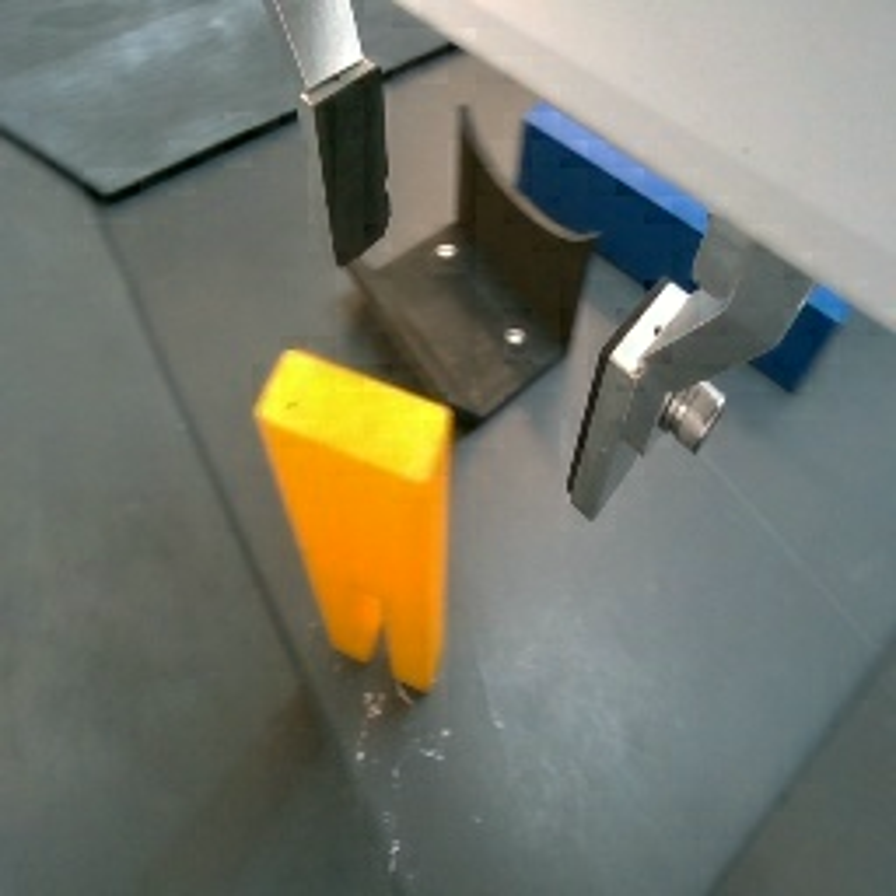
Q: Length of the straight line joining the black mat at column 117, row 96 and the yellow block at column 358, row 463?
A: 40.7 centimeters
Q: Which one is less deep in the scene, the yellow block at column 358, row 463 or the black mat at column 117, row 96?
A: The yellow block
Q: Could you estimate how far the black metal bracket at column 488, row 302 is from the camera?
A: 37.5 centimeters
